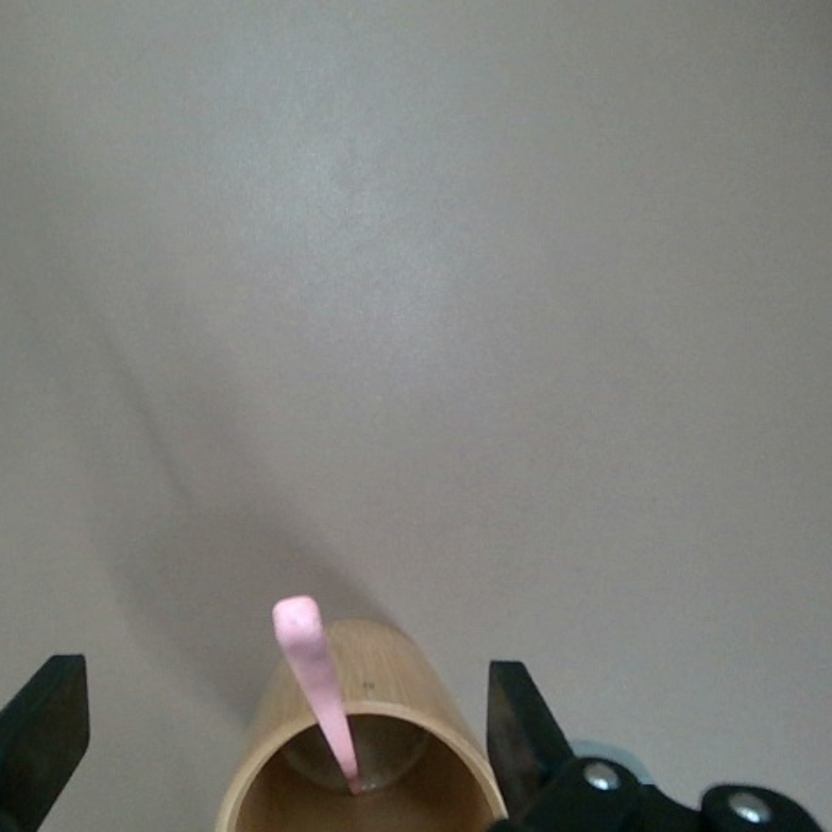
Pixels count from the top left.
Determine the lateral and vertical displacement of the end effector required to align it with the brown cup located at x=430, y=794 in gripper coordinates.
4.7 centimetres right, 9.5 centimetres down

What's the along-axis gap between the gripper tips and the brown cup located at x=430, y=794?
9.0 centimetres

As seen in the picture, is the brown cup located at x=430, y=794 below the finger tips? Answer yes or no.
yes

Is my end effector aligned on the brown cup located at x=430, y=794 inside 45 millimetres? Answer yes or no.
no

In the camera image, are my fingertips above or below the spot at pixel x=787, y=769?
above

